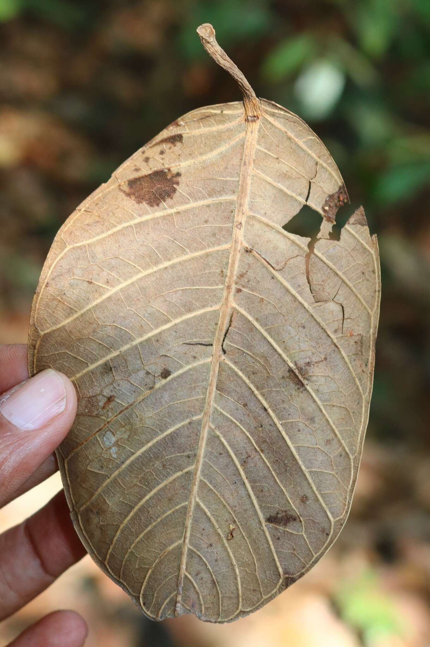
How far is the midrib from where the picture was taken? 0.222 metres
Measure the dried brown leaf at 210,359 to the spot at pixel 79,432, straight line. 0.041 metres
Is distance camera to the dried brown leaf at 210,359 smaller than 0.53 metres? Yes
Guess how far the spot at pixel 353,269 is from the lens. 0.226 metres
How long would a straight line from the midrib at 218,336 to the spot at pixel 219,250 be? 0.022 metres
